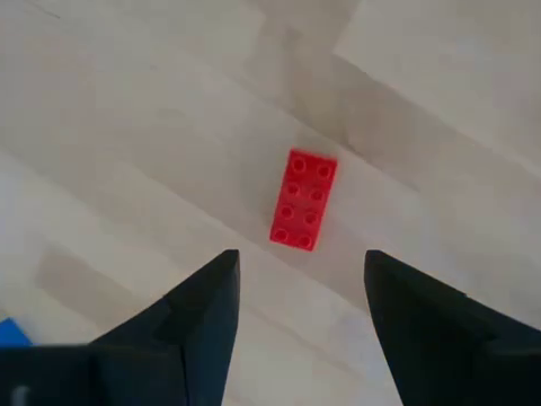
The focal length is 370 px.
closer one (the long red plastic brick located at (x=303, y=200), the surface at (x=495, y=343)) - The surface at (x=495, y=343).
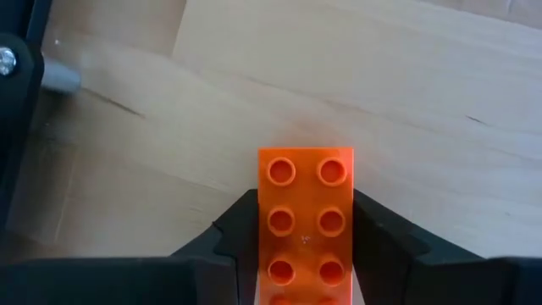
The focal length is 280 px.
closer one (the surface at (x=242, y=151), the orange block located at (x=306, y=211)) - The orange block located at (x=306, y=211).
